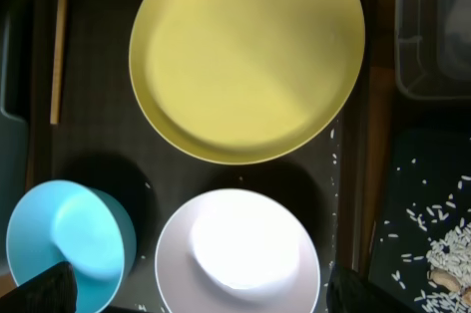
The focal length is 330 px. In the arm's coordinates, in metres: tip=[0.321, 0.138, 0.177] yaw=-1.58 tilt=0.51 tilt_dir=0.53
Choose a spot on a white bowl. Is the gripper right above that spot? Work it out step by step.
White bowl: pixel (243, 310)
Spot straight below the gripper: (258, 217)
Offset right in the image ≈ -0.011 m
Offset up in the image ≈ -0.075 m
Image right, in the arm's axes = (cos(yaw), sin(yaw)) = (cos(-1.58), sin(-1.58)) = (-0.009, -1.000)
Image up, in the arm's axes = (-sin(yaw), cos(yaw)) = (1.000, -0.009)
Move = offset right * image right + offset up * image up = -0.011 * (-0.009, -1.000) + (-0.075) * (1.000, -0.009) = (-0.075, 0.012) m
Goal = tip + move = (0.321, 0.138) + (-0.075, 0.012) = (0.246, 0.150) m
Length of the move = sqrt((-0.075)^2 + 0.012^2) = 0.076 m
Lined up (within 0.02 m)? 0.076 >= 0.02, so no
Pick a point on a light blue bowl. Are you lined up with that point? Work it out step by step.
Light blue bowl: pixel (71, 215)
Spot straight below the gripper: (258, 217)
Offset right in the image ≈ -0.183 m
Offset up in the image ≈ -0.007 m
Image right, in the arm's axes = (cos(yaw), sin(yaw)) = (cos(-1.58), sin(-1.58)) = (-0.009, -1.000)
Image up, in the arm's axes = (-sin(yaw), cos(yaw)) = (1.000, -0.009)
Move = offset right * image right + offset up * image up = -0.183 * (-0.009, -1.000) + (-0.007) * (1.000, -0.009) = (-0.005, 0.183) m
Goal = tip + move = (0.321, 0.138) + (-0.005, 0.183) = (0.316, 0.321) m
Length of the move = sqrt((-0.005)^2 + 0.183^2) = 0.183 m
Lined up (within 0.02 m)? 0.183 >= 0.02, so no
